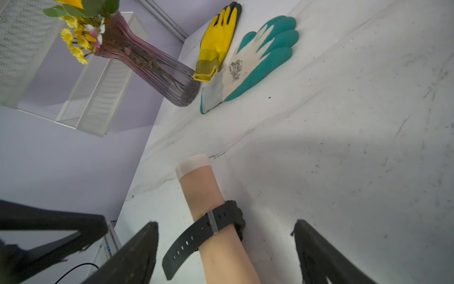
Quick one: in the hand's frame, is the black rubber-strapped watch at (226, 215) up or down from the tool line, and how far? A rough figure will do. down 6 centimetres
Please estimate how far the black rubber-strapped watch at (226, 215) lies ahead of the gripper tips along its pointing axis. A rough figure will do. 6 centimetres
